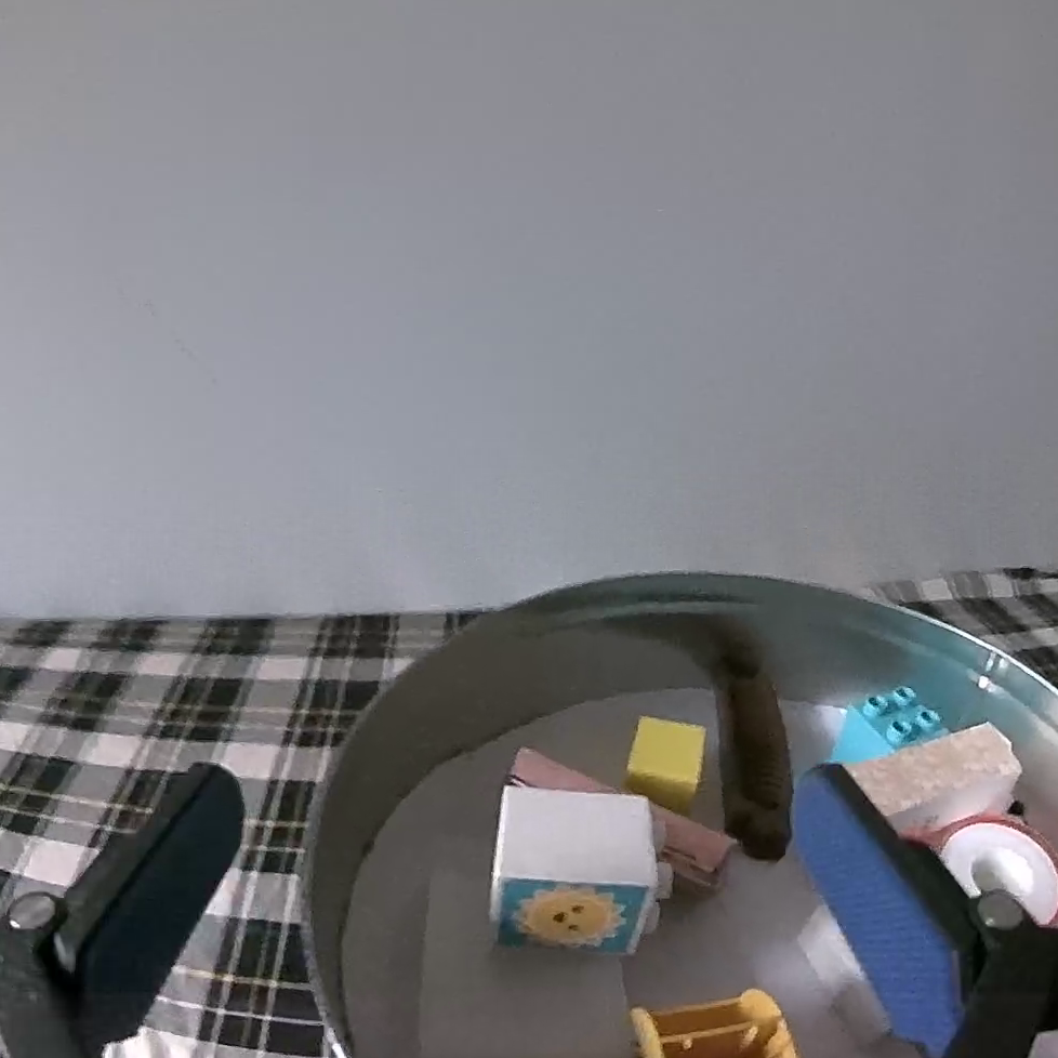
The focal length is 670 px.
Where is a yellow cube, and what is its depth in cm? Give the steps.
Position in the image: (668, 759)
Opposite edges: (629, 754), (704, 773)
Size in pixels = √((704 - 629)² + (773 - 754)²) = 77 px
Actual size ≈ 2.6 cm
Depth = focal length × actual size / size in pixels = 670 × 2.6 / 77 = 22.6 cm
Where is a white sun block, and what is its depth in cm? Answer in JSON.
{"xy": [573, 882], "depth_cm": 14.1}
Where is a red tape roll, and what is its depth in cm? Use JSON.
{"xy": [1006, 871], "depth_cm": 16.3}
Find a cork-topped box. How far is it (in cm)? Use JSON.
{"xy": [936, 763], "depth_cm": 18.5}
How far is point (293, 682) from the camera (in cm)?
31.4
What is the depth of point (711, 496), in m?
0.363
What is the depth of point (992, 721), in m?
0.216
